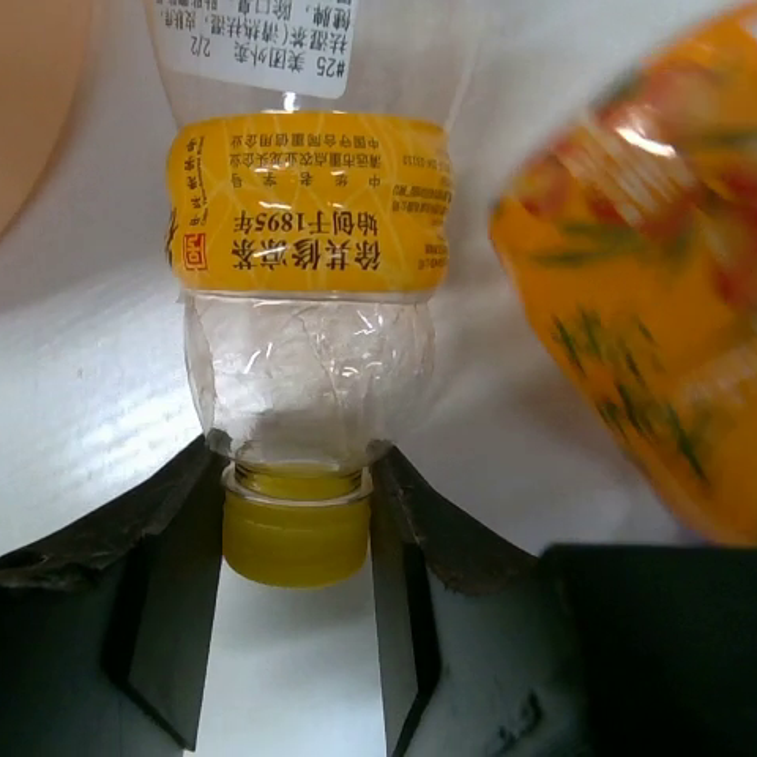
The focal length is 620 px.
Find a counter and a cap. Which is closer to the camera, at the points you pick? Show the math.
Counter: pixel (22, 426), depth: about 17.5 cm
Cap: pixel (297, 544), depth: about 12.4 cm
Compare the depths: 12.4 < 17.5
Answer: cap
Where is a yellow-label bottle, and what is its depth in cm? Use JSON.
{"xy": [302, 237], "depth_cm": 10.7}
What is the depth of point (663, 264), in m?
0.10
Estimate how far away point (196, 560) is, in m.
0.11
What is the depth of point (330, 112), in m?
0.10
